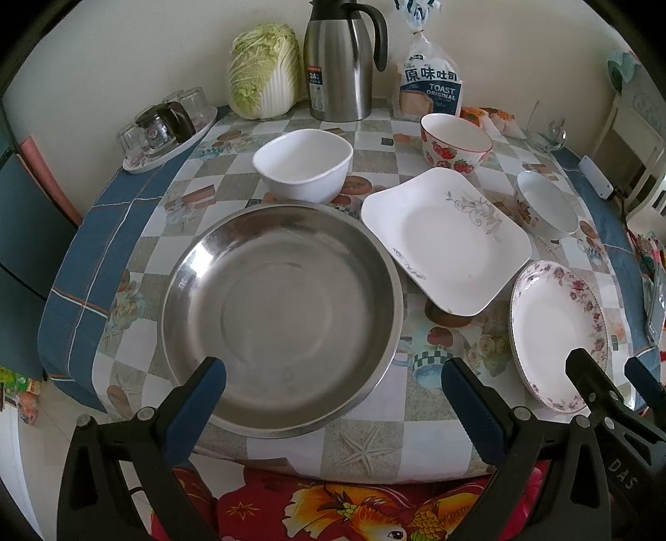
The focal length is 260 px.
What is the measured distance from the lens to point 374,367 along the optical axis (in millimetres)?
187

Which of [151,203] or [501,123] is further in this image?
[501,123]

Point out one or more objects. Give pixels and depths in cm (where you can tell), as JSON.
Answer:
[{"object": "flask", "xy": [339, 63]}, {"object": "white bowl", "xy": [304, 169], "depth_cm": 33.0}, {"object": "steel pan", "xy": [279, 316], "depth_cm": 24.2}]

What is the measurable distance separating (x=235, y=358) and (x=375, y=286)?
14.9cm

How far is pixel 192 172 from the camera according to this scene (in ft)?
1.207

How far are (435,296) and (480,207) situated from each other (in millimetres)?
156

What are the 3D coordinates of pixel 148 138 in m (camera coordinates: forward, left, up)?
(0.368, 0.389, 0.311)

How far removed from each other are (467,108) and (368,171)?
312 mm

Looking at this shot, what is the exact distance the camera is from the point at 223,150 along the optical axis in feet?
1.280

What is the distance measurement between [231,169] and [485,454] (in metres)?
0.442

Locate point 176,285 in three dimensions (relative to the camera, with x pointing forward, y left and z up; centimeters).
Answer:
(23.4, 16.4, 0.0)

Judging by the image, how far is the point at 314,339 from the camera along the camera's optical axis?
9.06 inches

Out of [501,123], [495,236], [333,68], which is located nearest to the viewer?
[495,236]

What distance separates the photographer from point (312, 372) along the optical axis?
0.216 meters

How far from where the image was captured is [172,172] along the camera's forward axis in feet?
1.240

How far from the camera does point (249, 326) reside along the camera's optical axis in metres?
0.239

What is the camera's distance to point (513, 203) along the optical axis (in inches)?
10.78

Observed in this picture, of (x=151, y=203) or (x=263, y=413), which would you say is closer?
(x=263, y=413)
